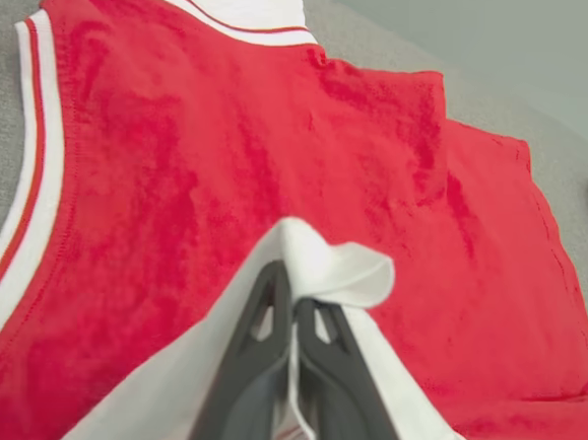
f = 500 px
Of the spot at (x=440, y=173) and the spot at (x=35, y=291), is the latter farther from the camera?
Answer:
no
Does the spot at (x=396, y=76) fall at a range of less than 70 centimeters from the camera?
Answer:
yes
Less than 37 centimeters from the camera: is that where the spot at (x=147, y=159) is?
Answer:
yes
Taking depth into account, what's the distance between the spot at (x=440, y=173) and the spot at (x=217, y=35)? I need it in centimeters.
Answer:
15.8 centimeters
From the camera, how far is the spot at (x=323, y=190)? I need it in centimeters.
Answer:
27.2 centimeters
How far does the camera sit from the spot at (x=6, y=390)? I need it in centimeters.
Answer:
14.9 centimeters
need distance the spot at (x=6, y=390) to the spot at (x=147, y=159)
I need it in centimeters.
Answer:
10.7 centimeters
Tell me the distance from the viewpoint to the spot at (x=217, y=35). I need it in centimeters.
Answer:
27.7 centimeters
